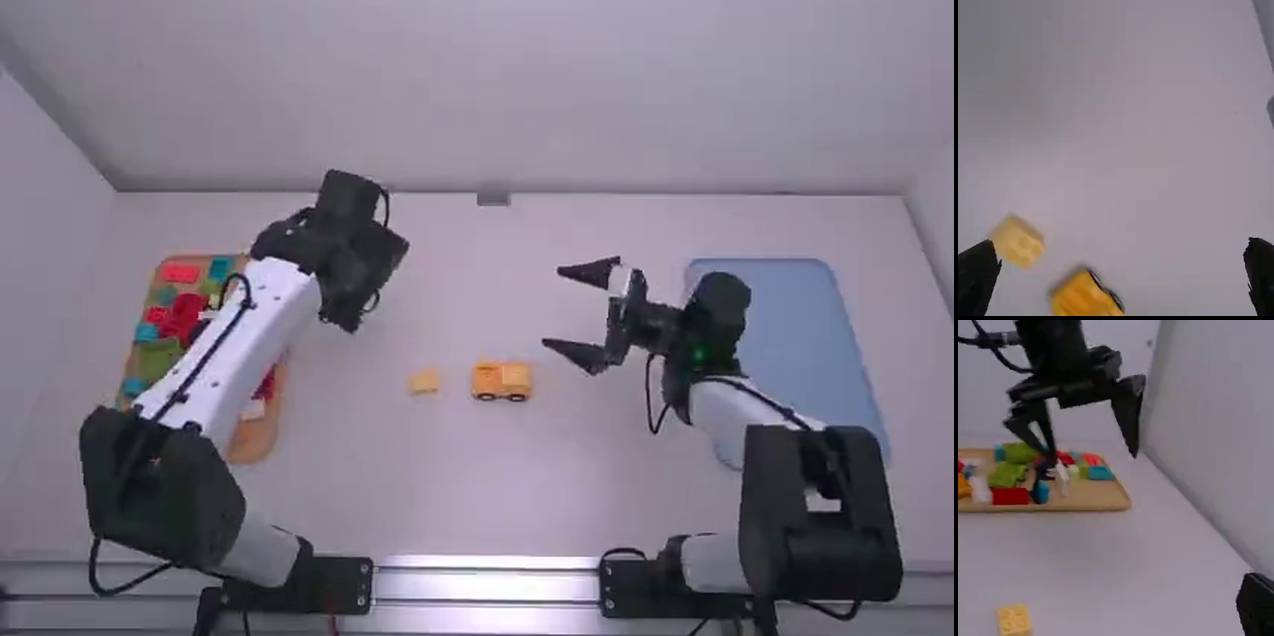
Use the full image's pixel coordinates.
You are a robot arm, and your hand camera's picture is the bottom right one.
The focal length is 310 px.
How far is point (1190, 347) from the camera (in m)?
0.76
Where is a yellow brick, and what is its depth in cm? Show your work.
Pixel: (1014, 624)
Endpoints: (998, 627), (1031, 621)
Size in the image = √((1031 - 998)² + (627 - 621)²) = 34 px
True size ≈ 3.5 cm
Distance from the camera = focal length × true size / size in the image = 310 × 3.5 / 34 = 31.9 cm
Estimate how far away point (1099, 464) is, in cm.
78.9
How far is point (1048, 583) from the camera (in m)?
0.42
